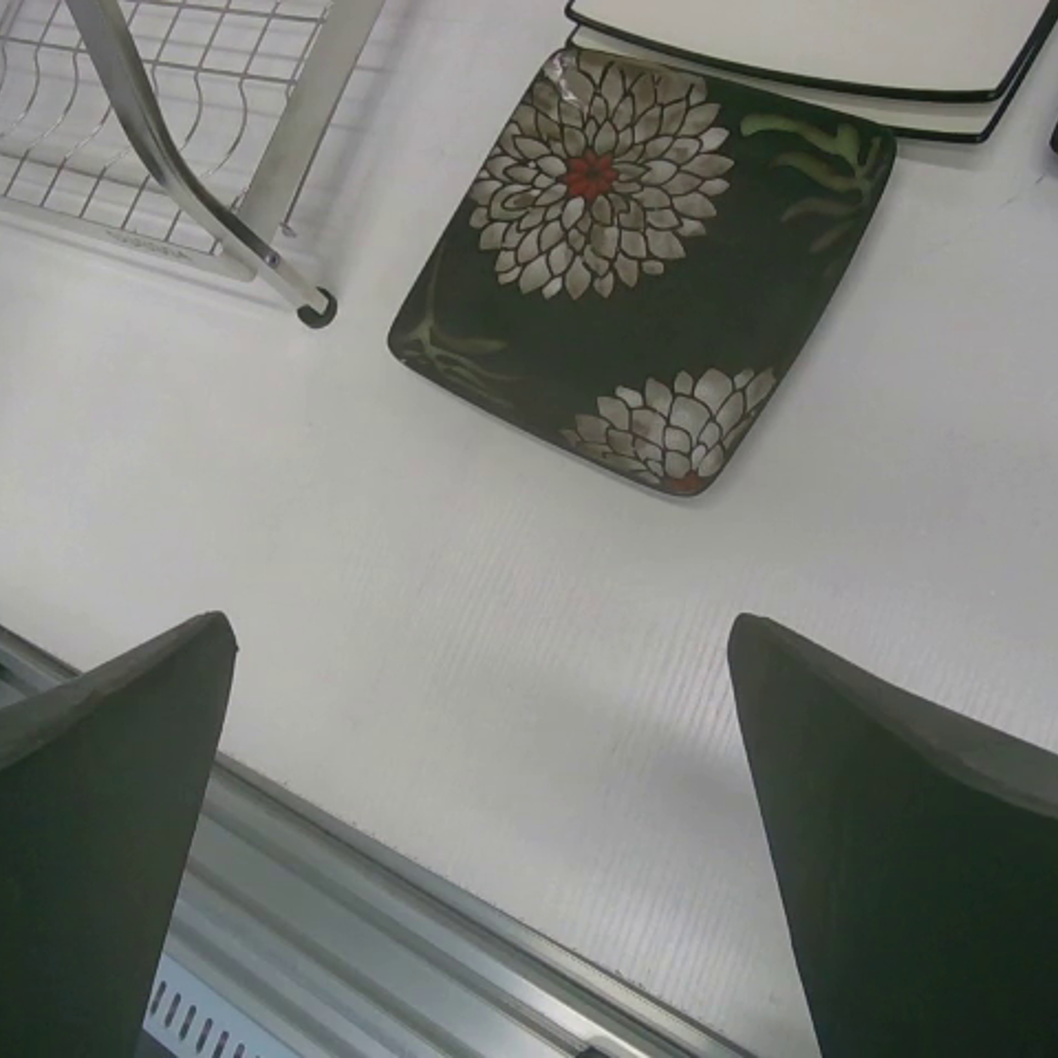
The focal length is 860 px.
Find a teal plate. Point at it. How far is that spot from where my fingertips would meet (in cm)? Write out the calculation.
Where the fingertips would meet: pixel (472, 642), depth ~ 14.9 cm
Teal plate: pixel (638, 265), depth ~ 42.4 cm
Ahead = object depth - fingertip depth = 42.4 - 14.9 = 27.5 cm
Right of the fingertips ~ 7.9 cm
Down from the fingertips ~ -15.3 cm
Distance = sqrt(ahead**2 + right**2 + down**2) = sqrt(27.5**2 + 7.9**2 + (-15.3)**2) = 32.4 cm
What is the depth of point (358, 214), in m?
0.507
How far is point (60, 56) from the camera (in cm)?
62.8
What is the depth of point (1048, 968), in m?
0.067
